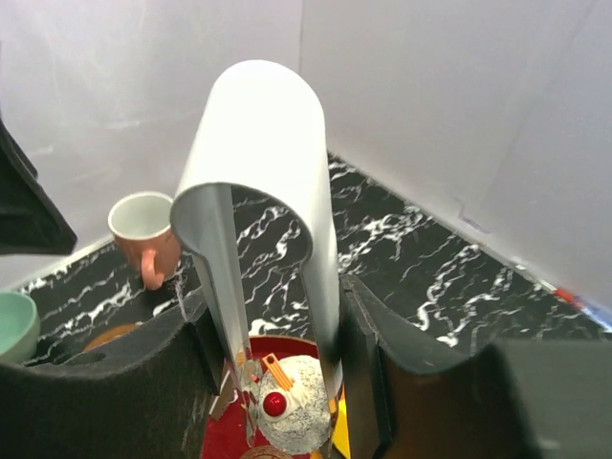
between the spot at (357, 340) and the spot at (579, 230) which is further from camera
the spot at (579, 230)

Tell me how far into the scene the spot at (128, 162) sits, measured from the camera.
~61.9 centimetres

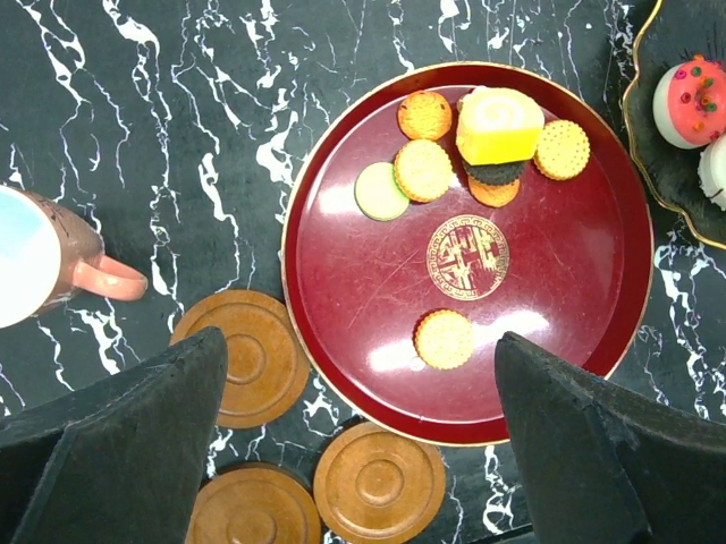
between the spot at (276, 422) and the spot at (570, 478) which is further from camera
the spot at (276, 422)

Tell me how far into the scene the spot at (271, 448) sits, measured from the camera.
~39.8 centimetres

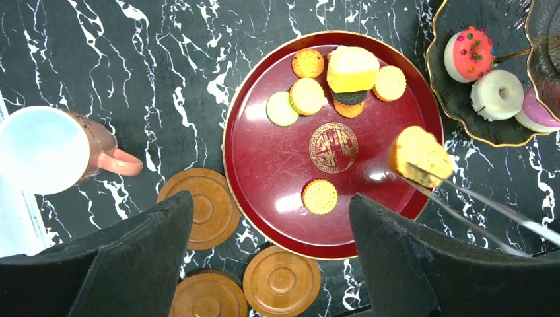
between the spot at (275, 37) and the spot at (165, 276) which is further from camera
the spot at (275, 37)

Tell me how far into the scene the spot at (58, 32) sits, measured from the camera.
~34.6 centimetres

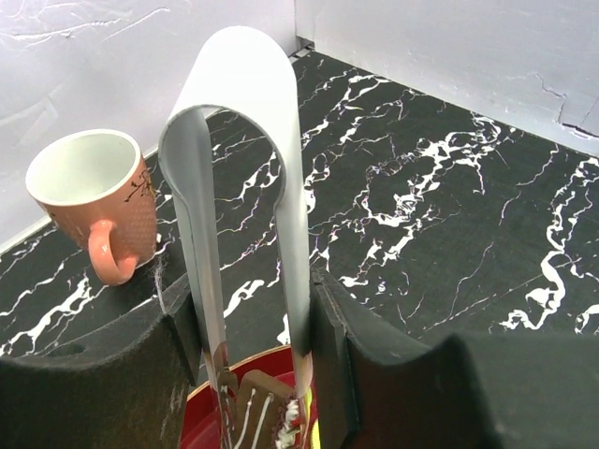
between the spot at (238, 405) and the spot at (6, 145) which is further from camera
the spot at (6, 145)

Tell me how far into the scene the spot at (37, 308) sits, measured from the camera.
~32.7 centimetres

